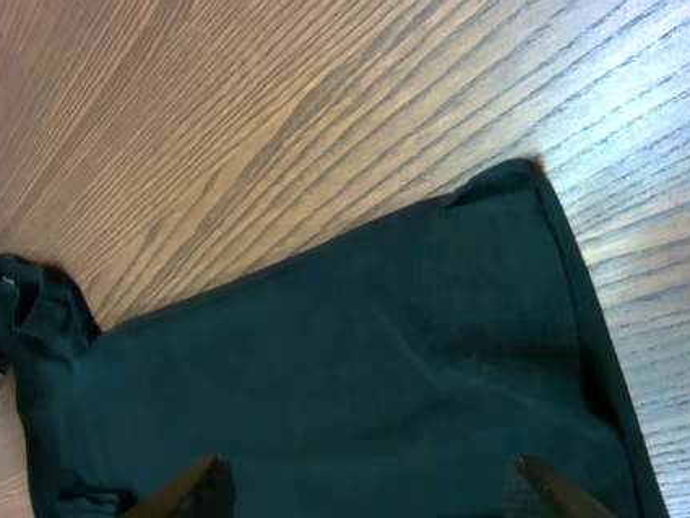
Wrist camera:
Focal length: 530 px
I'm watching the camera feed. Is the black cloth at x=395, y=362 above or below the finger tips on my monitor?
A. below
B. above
B
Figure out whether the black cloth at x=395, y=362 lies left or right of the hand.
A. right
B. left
A
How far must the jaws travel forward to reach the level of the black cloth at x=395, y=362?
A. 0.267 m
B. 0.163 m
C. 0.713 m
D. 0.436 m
B
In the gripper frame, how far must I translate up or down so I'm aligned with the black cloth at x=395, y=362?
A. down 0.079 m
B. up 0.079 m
A
